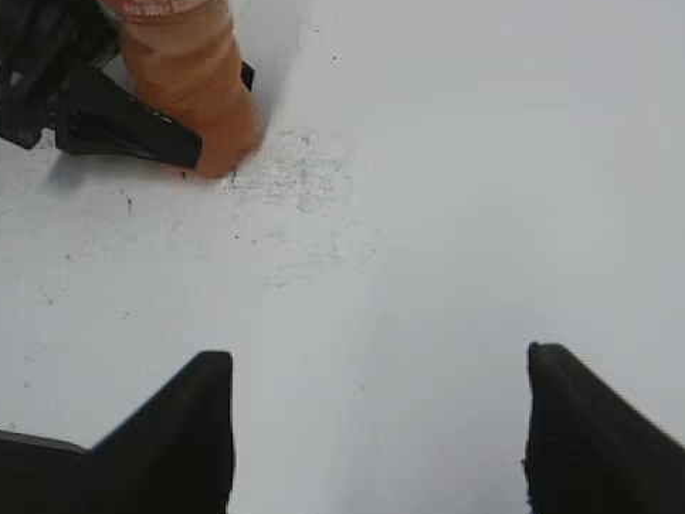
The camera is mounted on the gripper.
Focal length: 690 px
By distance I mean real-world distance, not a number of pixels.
The spot at pixel (x=633, y=482) and the spot at pixel (x=499, y=263) are 30.5cm apart.
For the spot at pixel (x=633, y=482) versus the spot at pixel (x=84, y=131), closer to the camera is the spot at pixel (x=633, y=482).
Between the spot at pixel (x=499, y=263) and the spot at pixel (x=637, y=75), the nearer to the camera turns out to be the spot at pixel (x=499, y=263).
The camera depth at the spot at pixel (x=593, y=93) is 44.5cm.
The spot at pixel (x=291, y=332) has a depth from the camera of 35.7cm.
